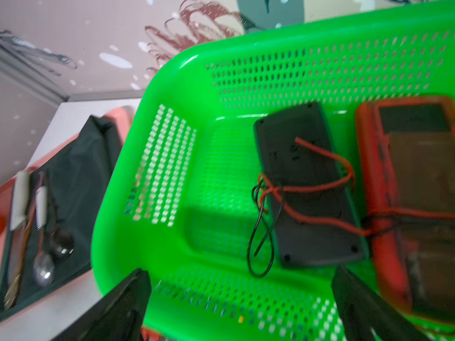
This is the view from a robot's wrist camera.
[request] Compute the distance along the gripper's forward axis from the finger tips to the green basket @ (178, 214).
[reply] 138 millimeters
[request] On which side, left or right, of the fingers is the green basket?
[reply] left
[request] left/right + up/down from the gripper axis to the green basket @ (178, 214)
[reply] left 82 millimeters, down 76 millimeters
